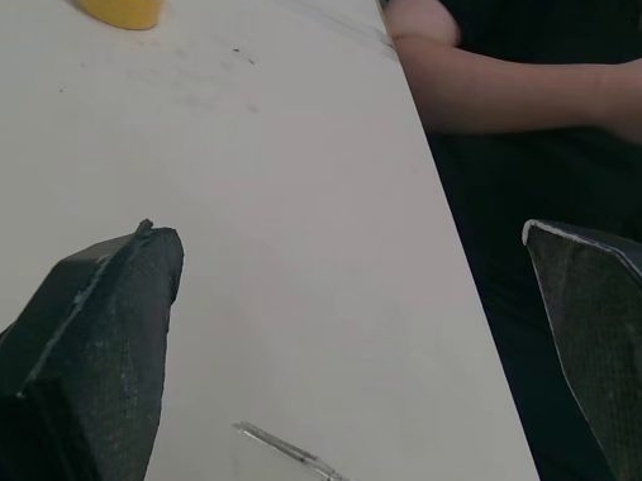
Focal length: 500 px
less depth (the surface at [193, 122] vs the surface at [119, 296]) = surface at [119, 296]
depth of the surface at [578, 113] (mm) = 479
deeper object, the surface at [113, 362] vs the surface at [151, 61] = surface at [151, 61]
